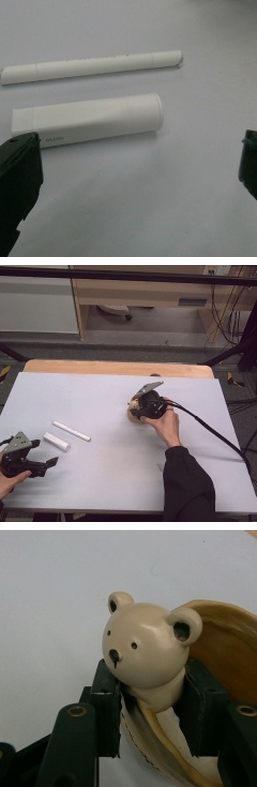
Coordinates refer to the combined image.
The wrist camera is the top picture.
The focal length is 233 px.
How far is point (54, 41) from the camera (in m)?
0.206
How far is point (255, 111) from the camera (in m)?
0.173
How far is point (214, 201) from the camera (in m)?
0.130
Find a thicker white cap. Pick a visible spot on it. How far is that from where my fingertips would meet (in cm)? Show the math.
Where the fingertips would meet: pixel (138, 141), depth: about 11.2 cm
Thicker white cap: pixel (88, 118), depth: about 13.2 cm
Ahead = object depth - fingertip depth = 13.2 - 11.2 = 2.0 cm
Right of the fingertips: about -2.6 cm
Down from the fingertips: about -1.2 cm
Distance = sqrt(ahead^2 + right^2 + down^2) = sqrt(2.0^2 + (-2.6)^2 + (-1.2)^2) = 3.5 cm
